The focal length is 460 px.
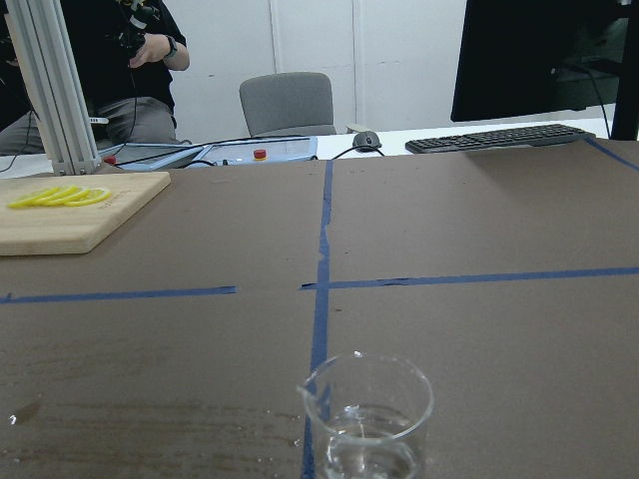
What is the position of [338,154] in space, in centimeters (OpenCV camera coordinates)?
(4.7, -21.7, 119.7)

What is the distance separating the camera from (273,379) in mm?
279

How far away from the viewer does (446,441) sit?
0.229m

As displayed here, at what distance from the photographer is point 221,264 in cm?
42.5

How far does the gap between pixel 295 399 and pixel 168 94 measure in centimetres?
175.1

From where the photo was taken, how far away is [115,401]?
0.886ft

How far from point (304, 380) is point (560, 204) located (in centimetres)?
37.8

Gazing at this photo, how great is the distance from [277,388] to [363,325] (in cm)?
8.1

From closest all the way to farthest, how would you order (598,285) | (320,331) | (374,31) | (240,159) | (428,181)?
(320,331) → (598,285) → (428,181) → (240,159) → (374,31)

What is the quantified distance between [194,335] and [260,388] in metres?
0.078

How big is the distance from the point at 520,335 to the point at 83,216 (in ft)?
1.515

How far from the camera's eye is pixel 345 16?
7.849 feet

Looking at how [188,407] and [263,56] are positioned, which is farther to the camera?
[263,56]

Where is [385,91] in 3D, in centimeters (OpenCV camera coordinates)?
(36.0, -81.1, 255.2)

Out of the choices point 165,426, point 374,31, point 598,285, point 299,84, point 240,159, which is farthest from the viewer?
point 374,31

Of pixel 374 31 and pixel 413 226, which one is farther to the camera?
pixel 374 31

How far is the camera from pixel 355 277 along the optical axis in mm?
387

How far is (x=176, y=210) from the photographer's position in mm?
570

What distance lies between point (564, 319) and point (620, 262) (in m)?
0.112

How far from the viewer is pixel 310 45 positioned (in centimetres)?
245.3

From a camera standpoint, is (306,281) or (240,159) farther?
(240,159)

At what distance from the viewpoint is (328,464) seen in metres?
0.211

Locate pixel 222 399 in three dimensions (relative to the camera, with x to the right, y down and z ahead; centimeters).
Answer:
(-5.7, 9.3, 26.5)
